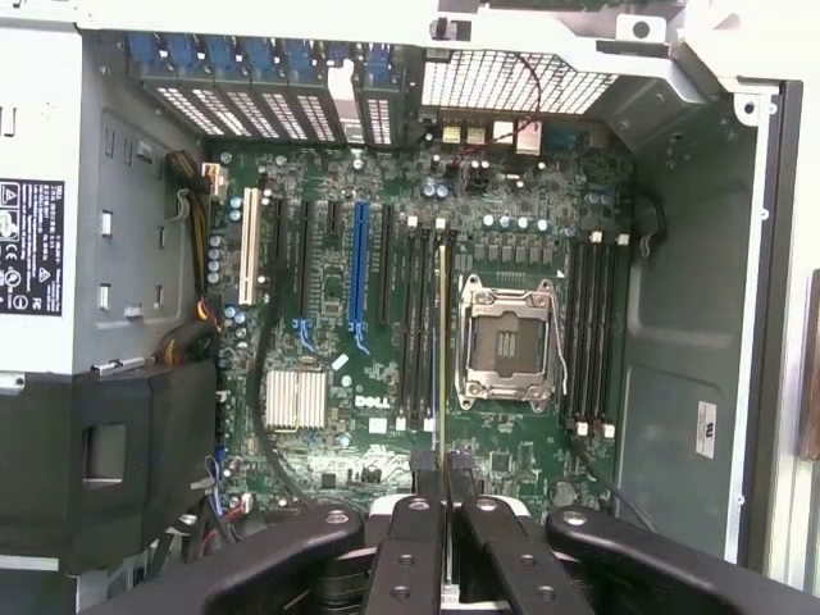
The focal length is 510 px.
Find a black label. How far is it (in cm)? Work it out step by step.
Position in the image: (32, 204)
Edge pixels: (32, 181), (32, 314)
Size in pixels = 314 − 181 = 133 px
Real size ≈ 6.3 cm
Distance from the camera = focal length × real size ÷ size in pixels = 510 × 6.3 ÷ 133 = 24.2 cm
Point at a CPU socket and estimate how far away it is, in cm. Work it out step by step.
Position in the image: (508, 340)
Edge pixels: (504, 399), (510, 290)
Size in pixels = √((510 − 504)² + (399 − 290)²) = 109 px
Real size ≈ 8.3 cm
Distance from the camera = focal length × real size ÷ size in pixels = 510 × 8.3 ÷ 109 = 38.8 cm
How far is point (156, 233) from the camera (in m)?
0.319
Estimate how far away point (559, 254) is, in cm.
38.6
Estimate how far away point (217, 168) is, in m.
0.358
